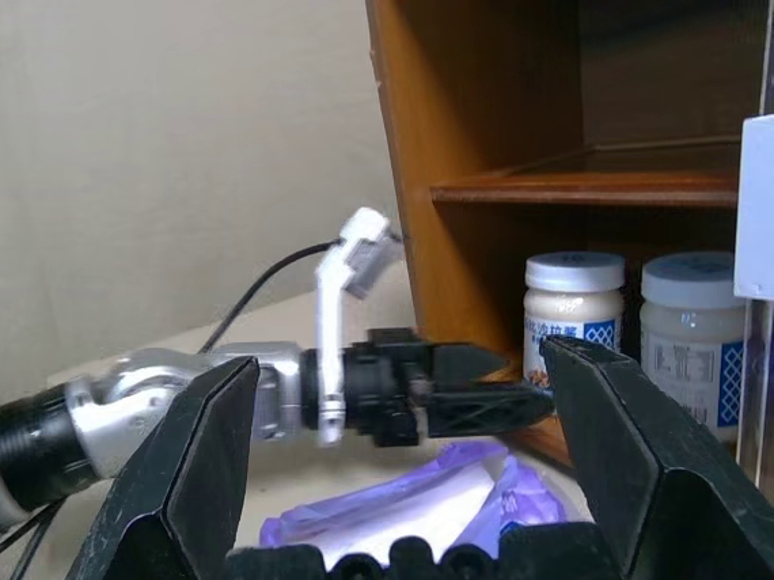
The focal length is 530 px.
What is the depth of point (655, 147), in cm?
37.4
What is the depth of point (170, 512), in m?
0.068
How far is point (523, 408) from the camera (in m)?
0.280
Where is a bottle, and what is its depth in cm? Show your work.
Location: (573, 299)
Opposite edges: (524, 318), (620, 320)
Apparent size = √((620 − 524)² + (320 − 318)²) = 96 px
True size ≈ 5.3 cm
Distance = focal length × true size / apparent size = 530 × 5.3 / 96 = 29.3 cm
